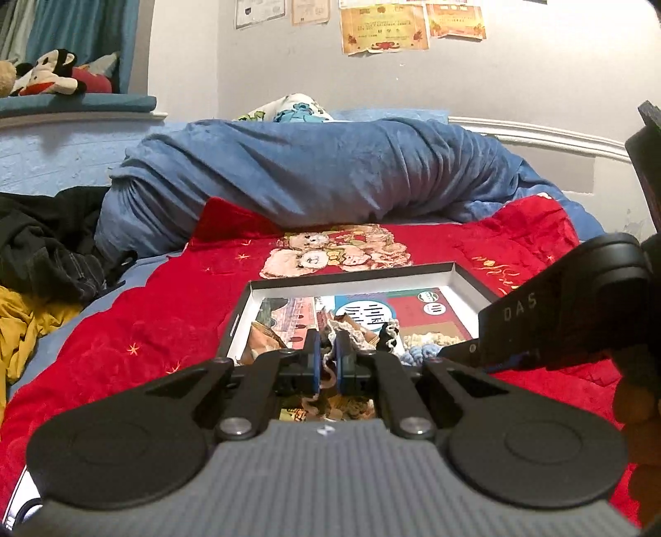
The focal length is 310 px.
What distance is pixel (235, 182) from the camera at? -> Relative to the camera, pixel (235, 182) sits at a depth of 26.6 inches.
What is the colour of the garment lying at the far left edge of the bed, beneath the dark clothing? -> The garment is yellow.
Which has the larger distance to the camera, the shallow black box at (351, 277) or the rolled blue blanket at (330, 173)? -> Between the shallow black box at (351, 277) and the rolled blue blanket at (330, 173), the more distant from the lens is the rolled blue blanket.
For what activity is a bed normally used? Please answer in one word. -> Sleeping
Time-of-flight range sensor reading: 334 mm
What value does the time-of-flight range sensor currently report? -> It reports 334 mm.
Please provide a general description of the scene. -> The photograph shows a bedroom in which a shallow, dark-rimmed container holding assorted fabric items rests on bright red bedding. A bulky blue cover lies across the bed behind it, clothing is piled to the left, and several papers are attached to the wall. Black gripper parts occupy the foreground.
